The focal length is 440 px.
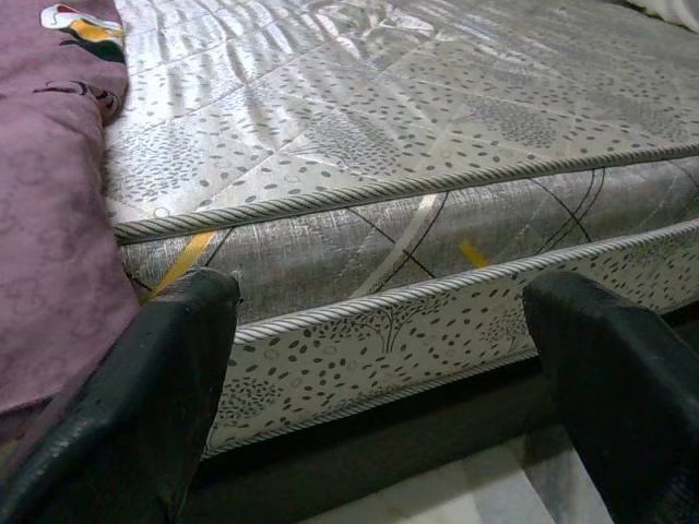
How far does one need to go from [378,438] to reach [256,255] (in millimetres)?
253

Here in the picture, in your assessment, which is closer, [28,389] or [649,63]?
[28,389]

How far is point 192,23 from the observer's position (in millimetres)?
557

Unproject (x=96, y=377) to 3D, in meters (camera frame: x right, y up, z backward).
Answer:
(-0.033, -0.016, -0.059)

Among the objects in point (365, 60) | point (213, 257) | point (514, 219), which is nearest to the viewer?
point (213, 257)

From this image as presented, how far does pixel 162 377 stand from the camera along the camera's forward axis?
0.206ft

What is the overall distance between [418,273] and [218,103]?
0.753 feet

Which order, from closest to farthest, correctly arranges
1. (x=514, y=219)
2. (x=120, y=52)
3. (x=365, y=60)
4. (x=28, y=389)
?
1. (x=28, y=389)
2. (x=514, y=219)
3. (x=120, y=52)
4. (x=365, y=60)

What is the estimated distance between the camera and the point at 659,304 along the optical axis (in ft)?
1.597

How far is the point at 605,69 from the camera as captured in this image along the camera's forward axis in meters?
0.545

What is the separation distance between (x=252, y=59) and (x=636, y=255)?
42.0 cm

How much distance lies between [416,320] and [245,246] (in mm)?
137

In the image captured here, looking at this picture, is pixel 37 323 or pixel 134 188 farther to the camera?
pixel 134 188

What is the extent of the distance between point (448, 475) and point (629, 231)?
0.387 m

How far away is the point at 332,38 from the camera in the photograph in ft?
1.811

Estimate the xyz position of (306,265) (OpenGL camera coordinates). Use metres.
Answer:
(-0.027, -0.005, -0.275)

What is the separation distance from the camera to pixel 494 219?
317 millimetres

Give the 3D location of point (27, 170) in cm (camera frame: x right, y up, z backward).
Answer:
(-15.4, 4.2, -21.4)

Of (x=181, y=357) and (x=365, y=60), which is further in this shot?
(x=365, y=60)

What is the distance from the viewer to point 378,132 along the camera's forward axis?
36.3 centimetres

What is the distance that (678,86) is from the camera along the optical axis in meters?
0.512

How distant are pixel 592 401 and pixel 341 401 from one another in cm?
30.6

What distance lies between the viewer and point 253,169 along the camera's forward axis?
306 mm
